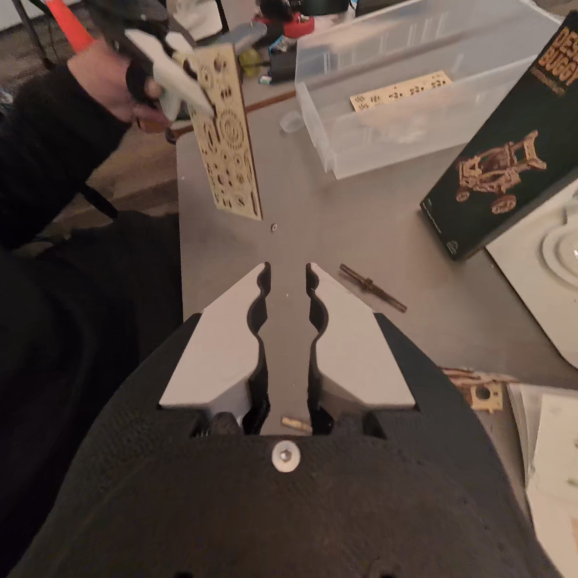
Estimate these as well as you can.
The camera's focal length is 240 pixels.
### Relative to the camera, is the point at x=217, y=1 nearer than the point at x=489, y=422? Answer yes or no.
No

### Between the point at x=248, y=176 and the point at x=12, y=469, how far is it?
13.0 inches

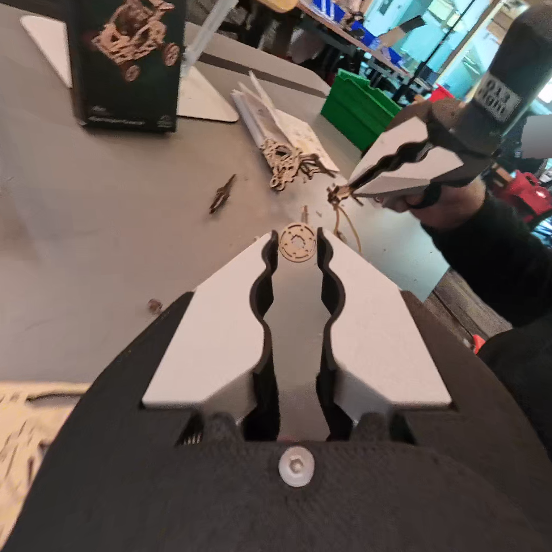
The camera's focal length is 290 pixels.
### Relative to the camera, is the point at x=466, y=122 nearer than the point at x=63, y=320? Answer yes or no.
No

### Between the point at x=63, y=320 and the point at x=396, y=64, how far is it?
180.7 inches

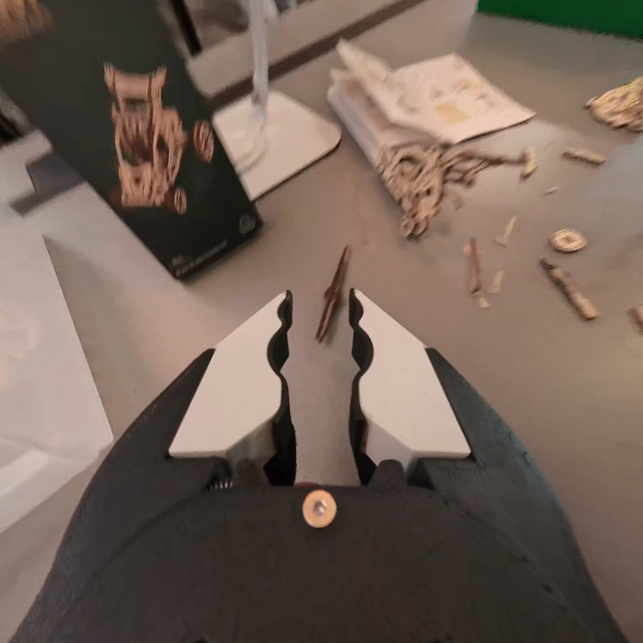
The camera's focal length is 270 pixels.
### Relative to the camera, is the point at x=120, y=325 nearer than the point at x=529, y=552? Answer yes or no.
No

### Between the point at x=609, y=423 and the point at x=566, y=101, how far is it?
13.5 inches

